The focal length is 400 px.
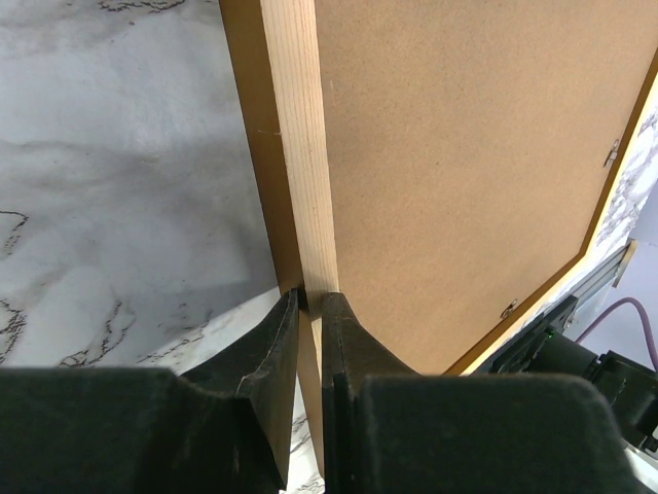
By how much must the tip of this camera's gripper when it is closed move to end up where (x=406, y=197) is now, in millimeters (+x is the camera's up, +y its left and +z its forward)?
(42, -38, 23)

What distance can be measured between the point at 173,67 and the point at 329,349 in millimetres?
79

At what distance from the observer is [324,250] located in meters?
0.14

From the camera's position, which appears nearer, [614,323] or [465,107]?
[465,107]

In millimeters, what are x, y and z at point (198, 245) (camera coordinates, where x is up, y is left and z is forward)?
(2, 42, 128)

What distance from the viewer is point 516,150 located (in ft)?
0.72

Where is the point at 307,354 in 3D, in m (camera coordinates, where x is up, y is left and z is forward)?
(-0.044, 0.010, 0.172)

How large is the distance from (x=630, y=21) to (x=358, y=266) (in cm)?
23.2

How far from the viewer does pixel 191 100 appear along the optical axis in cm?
10.7

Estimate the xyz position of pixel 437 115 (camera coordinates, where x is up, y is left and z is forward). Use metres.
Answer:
(0.055, -0.043, 0.162)

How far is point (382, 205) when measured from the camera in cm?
16.5

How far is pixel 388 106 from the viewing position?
0.467 feet

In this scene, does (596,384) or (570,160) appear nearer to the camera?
(570,160)

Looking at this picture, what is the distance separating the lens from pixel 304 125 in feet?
0.37

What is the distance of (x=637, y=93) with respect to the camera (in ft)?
1.00

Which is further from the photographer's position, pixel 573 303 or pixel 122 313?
pixel 573 303

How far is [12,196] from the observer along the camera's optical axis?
3.57 inches

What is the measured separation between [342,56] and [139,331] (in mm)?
107

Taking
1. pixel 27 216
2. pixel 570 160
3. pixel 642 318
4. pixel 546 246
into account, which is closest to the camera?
pixel 27 216

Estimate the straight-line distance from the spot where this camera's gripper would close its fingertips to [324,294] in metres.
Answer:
0.005

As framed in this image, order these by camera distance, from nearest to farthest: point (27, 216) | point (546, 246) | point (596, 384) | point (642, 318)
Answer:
1. point (27, 216)
2. point (546, 246)
3. point (596, 384)
4. point (642, 318)

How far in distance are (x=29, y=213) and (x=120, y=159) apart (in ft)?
0.08

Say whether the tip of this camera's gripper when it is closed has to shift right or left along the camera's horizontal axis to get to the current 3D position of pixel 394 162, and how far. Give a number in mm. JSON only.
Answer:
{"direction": "right", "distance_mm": 31}

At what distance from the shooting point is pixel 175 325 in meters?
0.14

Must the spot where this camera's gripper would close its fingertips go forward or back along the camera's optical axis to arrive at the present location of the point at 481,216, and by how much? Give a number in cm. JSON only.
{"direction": "forward", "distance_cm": 7.6}

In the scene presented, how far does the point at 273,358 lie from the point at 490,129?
0.16 metres

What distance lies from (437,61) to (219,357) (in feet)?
0.42
